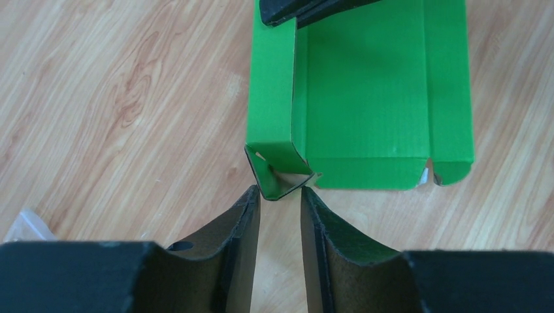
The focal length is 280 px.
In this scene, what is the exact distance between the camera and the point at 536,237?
17.4 centimetres

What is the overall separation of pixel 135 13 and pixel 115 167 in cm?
13.0

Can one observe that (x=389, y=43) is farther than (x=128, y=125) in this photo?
No

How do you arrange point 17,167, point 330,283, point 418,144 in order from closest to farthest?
point 330,283 < point 418,144 < point 17,167

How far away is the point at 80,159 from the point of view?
0.738 feet

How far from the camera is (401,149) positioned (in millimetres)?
183

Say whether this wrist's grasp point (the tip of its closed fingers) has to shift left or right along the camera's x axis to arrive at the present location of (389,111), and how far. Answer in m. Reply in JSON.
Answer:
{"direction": "right", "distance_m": 0.073}

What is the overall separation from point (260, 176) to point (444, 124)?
124mm

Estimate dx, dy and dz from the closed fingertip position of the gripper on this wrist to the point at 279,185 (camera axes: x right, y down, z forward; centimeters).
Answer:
(0.0, -0.3, 0.3)

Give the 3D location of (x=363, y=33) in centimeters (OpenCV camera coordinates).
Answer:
(5.8, -9.0, 20.2)

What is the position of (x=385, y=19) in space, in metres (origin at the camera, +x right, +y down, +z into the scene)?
(0.073, -0.099, 0.199)

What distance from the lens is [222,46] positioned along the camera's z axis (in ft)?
0.721

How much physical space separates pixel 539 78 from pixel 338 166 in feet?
0.475

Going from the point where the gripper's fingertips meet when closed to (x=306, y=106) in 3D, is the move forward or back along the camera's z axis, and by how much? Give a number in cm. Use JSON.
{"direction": "forward", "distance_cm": 5.4}

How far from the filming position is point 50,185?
0.226 metres

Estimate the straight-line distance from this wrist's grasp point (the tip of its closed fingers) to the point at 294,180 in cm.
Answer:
1.1

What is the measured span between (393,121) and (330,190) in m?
0.063

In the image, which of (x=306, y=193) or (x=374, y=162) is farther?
(x=374, y=162)

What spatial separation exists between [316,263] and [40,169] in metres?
0.256

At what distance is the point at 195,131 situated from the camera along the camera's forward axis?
0.214 m

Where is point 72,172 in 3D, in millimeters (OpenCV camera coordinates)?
(-169, 11, 225)

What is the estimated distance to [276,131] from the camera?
0.118 m

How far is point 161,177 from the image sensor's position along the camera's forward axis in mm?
213

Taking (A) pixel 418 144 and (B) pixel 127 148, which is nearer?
(A) pixel 418 144

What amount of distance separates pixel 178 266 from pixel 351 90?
182 mm

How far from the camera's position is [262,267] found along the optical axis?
0.195m

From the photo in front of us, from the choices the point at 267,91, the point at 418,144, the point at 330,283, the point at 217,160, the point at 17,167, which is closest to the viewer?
the point at 330,283
